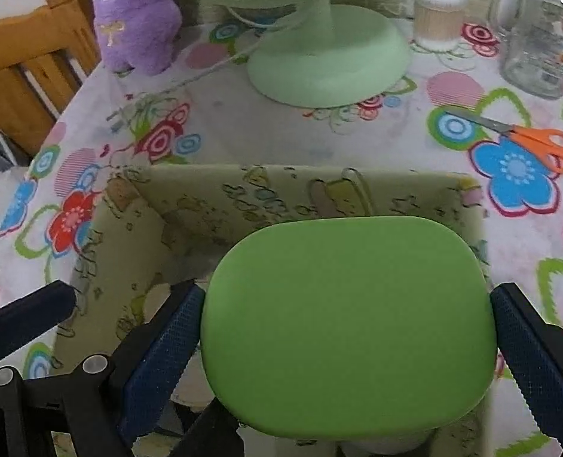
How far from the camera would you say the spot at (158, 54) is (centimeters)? Close to 39.4 cm.
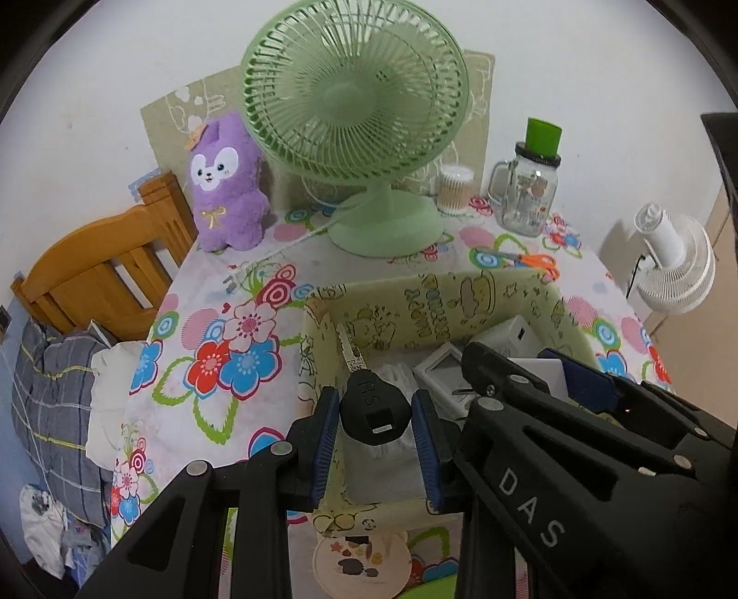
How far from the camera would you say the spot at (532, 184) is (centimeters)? Close to 32.5 cm.
